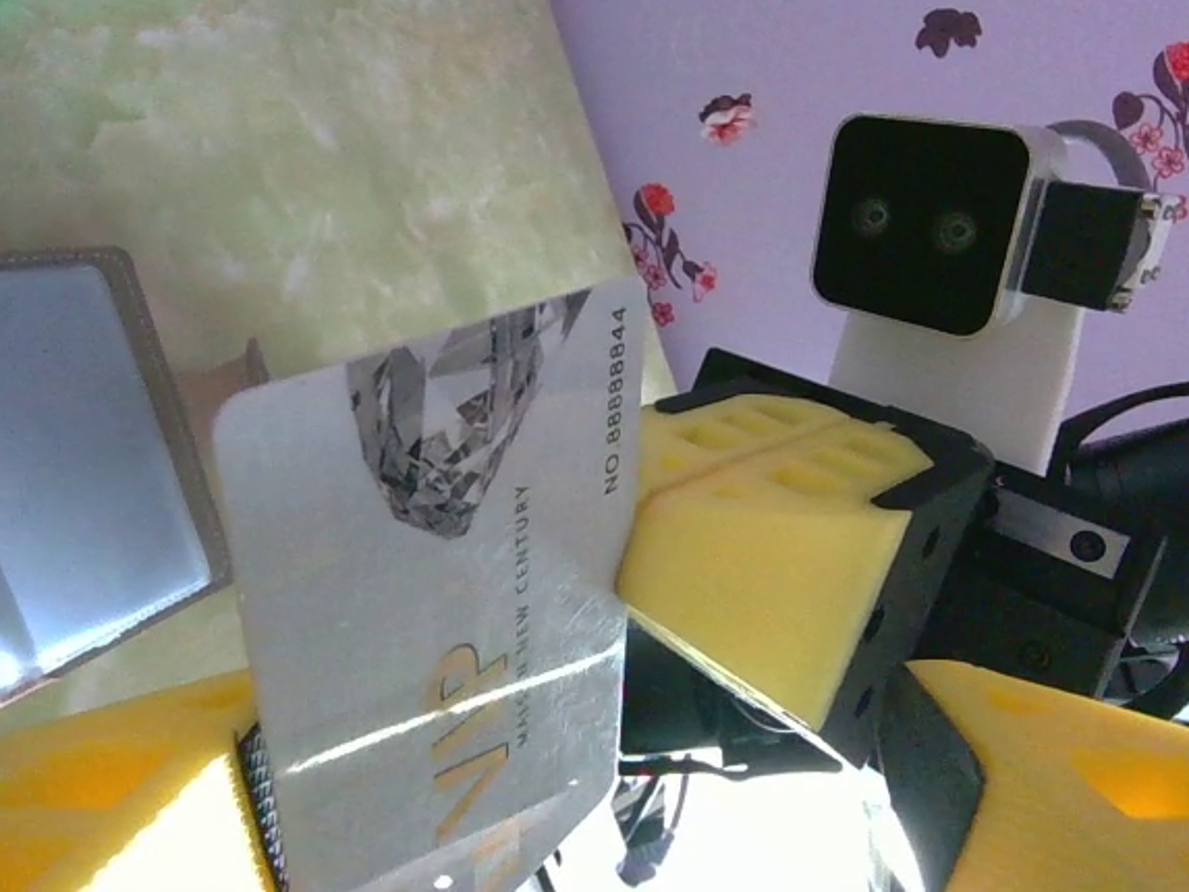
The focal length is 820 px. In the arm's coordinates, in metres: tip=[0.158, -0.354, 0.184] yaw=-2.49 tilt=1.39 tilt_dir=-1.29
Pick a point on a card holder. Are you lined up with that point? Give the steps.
Card holder: pixel (57, 457)
Going straight down, the gripper lands at: (543, 660)
Gap right in the picture ≈ 0.004 m
Gap up in the picture ≈ 0.073 m
Picture right, in the arm's axes = (cos(yaw), sin(yaw)) = (cos(-2.49), sin(-2.49)) = (-0.795, -0.606)
Picture up, in the arm's axes = (-sin(yaw), cos(yaw)) = (0.606, -0.795)
Move = gap right × picture right + gap up × picture up = 0.004 × (-0.795, -0.606) + 0.073 × (0.606, -0.795) = (0.041, -0.060) m
Goal = tip + move = (0.158, -0.354) + (0.041, -0.060) = (0.199, -0.414) m
Distance to move = √(0.041² + (-0.060)²) = 0.073 m
Lined up (within 0.02 m)? 0.073 ≥ 0.02, so no
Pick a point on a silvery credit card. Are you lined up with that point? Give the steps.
Silvery credit card: pixel (430, 559)
Going straight down, the gripper lands at: (543, 660)
Gap right in the picture ≈ -0.027 m
Gap up in the picture ≈ 0.001 m
Picture right, in the arm's axes = (cos(yaw), sin(yaw)) = (cos(-2.49), sin(-2.49)) = (-0.795, -0.606)
Picture up, in the arm's axes = (-sin(yaw), cos(yaw)) = (0.606, -0.795)
Move = gap right × picture right + gap up × picture up = -0.027 × (-0.795, -0.606) + 0.001 × (0.606, -0.795) = (0.022, 0.016) m
Goal = tip + move = (0.158, -0.354) + (0.022, 0.016) = (0.180, -0.338) m
Distance to move = √(0.022² + 0.016²) = 0.027 m
Lined up (within 0.02 m)? 0.027 ≥ 0.02, so no
